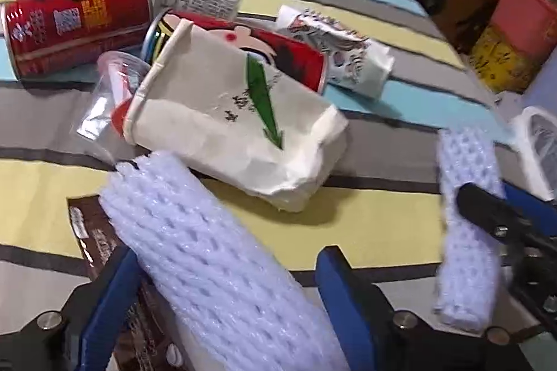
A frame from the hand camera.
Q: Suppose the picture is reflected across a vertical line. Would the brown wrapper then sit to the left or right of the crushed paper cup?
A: Right
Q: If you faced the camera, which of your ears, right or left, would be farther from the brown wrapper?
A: Left
